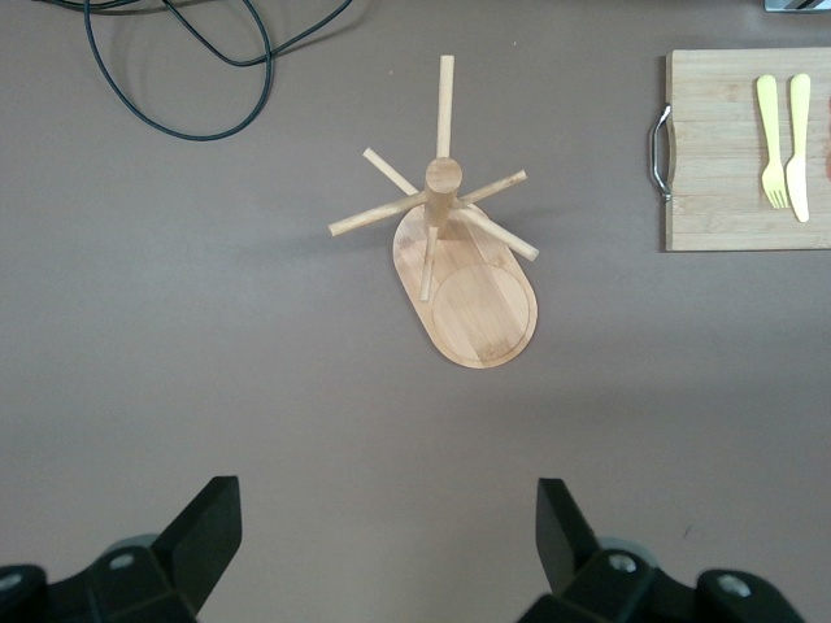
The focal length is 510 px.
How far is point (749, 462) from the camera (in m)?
0.637
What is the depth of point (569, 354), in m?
0.629
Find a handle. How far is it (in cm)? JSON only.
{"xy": [800, 83], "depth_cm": 59.3}
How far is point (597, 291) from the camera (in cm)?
62.6
